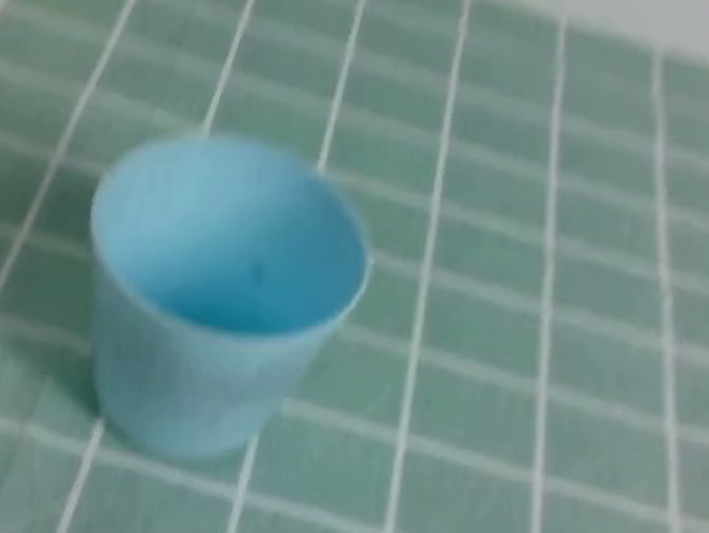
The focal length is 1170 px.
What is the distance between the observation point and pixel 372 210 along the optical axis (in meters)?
0.488

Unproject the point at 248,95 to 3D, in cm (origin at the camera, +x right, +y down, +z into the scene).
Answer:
(-4.6, -7.4, 51.4)

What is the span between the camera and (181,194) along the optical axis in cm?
36.2

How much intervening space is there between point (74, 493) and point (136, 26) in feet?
0.806

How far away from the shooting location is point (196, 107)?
0.499m

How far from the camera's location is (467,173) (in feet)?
1.714

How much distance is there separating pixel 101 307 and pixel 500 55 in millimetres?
325

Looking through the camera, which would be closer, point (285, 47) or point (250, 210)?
point (250, 210)

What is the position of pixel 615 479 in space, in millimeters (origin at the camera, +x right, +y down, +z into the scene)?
(93, 77, 426)

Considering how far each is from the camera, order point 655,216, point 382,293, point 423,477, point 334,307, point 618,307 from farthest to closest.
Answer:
point 655,216, point 618,307, point 382,293, point 423,477, point 334,307

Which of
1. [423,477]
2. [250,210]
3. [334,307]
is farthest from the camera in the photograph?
[423,477]

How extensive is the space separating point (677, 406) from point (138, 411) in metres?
0.218

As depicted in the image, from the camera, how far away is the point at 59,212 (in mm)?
434

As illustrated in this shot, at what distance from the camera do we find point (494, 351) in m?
0.452

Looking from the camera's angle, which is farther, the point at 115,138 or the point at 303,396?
the point at 115,138

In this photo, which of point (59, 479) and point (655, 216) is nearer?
point (59, 479)

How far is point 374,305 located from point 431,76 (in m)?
0.157

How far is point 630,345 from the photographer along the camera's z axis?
0.476 m

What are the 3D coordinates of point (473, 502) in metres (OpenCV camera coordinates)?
(0.041, 0.081, 0.400)

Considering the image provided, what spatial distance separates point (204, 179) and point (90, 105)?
0.140 meters

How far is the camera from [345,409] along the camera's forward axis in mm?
410

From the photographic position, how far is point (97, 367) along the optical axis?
35.7 centimetres

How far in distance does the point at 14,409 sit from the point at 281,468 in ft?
0.294
